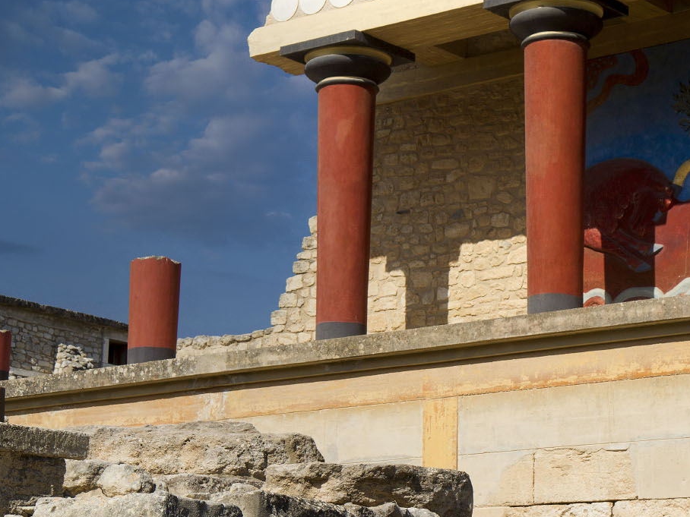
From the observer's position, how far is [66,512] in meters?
6.67

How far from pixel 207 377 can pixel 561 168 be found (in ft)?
11.1

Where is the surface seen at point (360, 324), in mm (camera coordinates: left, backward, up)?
(-137, -14160, -585)

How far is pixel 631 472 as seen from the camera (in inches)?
422

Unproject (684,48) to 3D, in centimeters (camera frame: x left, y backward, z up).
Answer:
(-314, -1473, 194)

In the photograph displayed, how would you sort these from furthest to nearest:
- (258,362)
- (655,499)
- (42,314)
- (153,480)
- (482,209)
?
1. (42,314)
2. (482,209)
3. (258,362)
4. (655,499)
5. (153,480)

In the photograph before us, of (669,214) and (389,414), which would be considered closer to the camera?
(389,414)

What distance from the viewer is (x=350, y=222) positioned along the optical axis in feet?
47.1

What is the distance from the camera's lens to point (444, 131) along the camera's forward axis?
1628 cm

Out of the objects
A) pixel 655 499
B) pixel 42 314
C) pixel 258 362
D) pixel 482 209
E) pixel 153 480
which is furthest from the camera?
pixel 42 314

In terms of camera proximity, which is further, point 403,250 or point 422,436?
point 403,250

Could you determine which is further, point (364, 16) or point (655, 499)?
point (364, 16)

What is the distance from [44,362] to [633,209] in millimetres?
24911

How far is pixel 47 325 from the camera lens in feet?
125

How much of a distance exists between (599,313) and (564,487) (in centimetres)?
121

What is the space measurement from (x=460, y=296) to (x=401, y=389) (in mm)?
3915

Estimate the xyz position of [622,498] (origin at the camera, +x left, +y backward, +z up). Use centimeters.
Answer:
(-184, -1070, -159)

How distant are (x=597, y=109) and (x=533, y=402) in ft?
15.4

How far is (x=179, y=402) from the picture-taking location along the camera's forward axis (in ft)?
44.1

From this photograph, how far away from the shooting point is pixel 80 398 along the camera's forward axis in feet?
46.1

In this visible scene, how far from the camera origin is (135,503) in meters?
6.28

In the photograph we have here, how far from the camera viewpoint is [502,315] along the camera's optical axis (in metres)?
15.6

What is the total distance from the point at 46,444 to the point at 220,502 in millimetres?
1690
